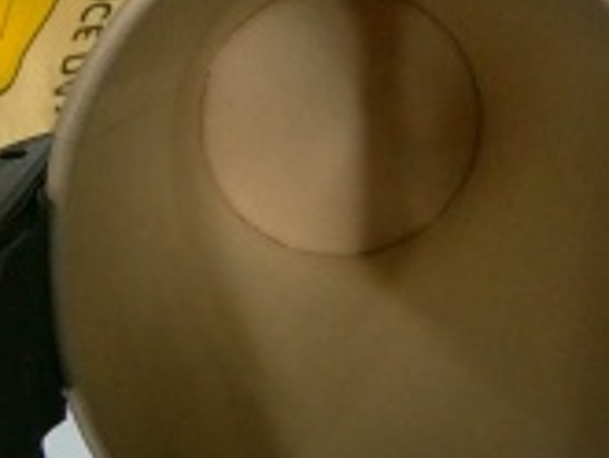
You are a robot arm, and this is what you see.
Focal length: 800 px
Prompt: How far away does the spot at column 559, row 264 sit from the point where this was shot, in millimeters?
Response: 100

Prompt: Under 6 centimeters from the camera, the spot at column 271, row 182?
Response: No.

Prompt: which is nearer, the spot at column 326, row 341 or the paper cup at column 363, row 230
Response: spot at column 326, row 341

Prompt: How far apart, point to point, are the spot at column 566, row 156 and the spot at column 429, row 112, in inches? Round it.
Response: 2

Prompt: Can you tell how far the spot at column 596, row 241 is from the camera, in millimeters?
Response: 93

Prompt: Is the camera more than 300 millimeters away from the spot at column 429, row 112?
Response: No.

